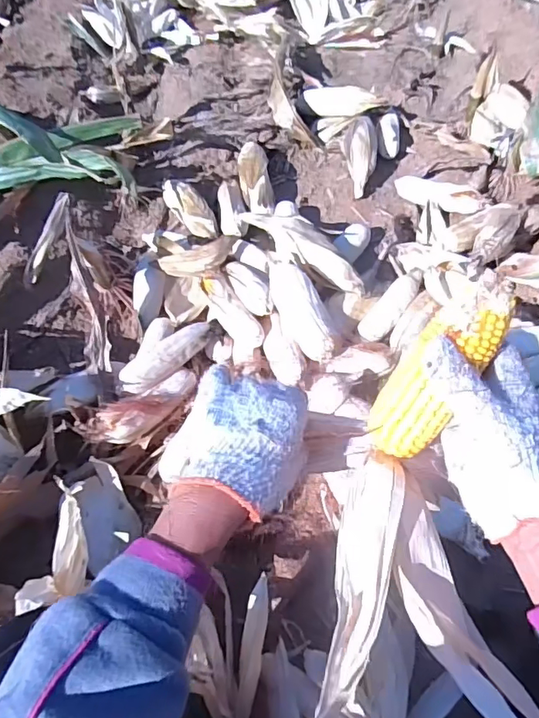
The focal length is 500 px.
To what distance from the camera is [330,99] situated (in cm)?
123.4

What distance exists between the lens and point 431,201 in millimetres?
1077

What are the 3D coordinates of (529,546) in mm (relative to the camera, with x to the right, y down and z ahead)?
(155, 112, 299)

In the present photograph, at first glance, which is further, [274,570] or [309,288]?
[309,288]

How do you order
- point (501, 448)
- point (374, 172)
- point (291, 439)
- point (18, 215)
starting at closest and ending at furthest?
point (501, 448) < point (291, 439) < point (18, 215) < point (374, 172)

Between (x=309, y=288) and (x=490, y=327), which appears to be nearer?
(x=490, y=327)

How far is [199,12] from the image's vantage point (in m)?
1.522

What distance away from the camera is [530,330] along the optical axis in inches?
34.15

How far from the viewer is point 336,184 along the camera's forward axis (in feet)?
3.827

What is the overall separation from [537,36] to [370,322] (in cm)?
94.8

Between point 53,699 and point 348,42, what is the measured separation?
165.6cm

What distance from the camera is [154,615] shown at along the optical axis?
0.272m

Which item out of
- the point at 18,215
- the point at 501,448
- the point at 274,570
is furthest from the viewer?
the point at 18,215

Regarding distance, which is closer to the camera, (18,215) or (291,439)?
(291,439)

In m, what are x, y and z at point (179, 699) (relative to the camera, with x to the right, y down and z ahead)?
(-0.049, 0.187, 0.275)

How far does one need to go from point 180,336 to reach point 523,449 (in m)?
0.655

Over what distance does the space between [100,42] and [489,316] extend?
1.560 metres

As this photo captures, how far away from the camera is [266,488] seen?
0.332 meters

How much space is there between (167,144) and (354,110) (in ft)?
1.505

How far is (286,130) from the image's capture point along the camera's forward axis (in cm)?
122.2

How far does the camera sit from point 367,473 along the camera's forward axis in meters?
0.365

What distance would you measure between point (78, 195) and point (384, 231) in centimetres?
67.3

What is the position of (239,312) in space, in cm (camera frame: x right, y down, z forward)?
(-5.3, -8.3, 89.6)
